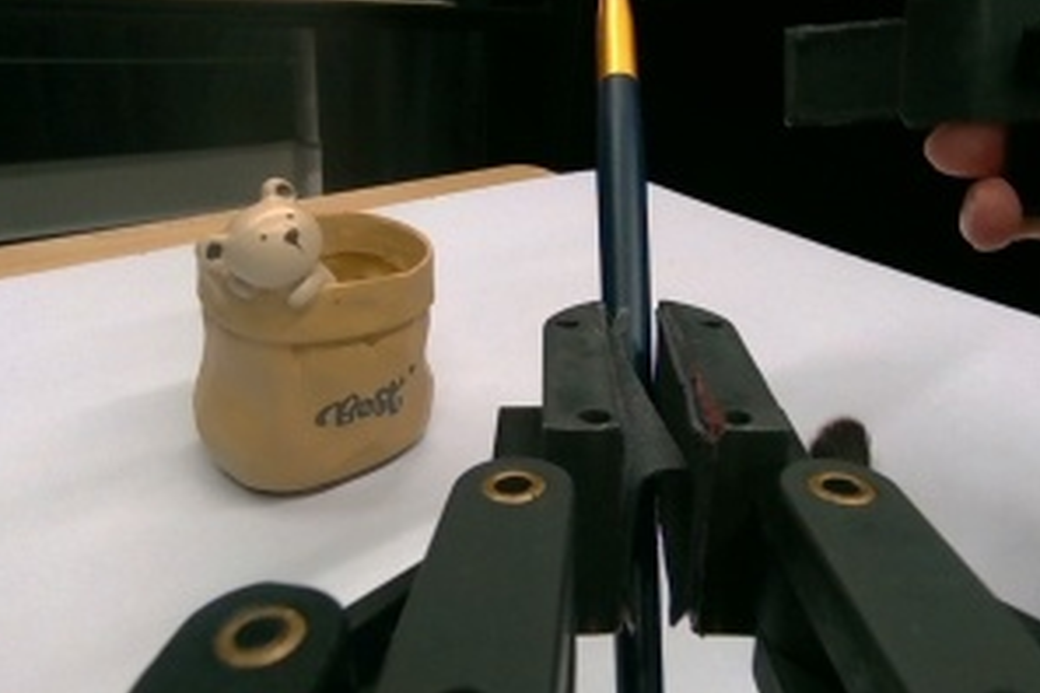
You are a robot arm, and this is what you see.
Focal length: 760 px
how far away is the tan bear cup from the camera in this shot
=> approx. 241 mm
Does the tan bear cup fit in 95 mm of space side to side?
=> yes
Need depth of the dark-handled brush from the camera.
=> approx. 102 mm
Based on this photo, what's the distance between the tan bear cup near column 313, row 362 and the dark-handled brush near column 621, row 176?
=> approx. 166 mm
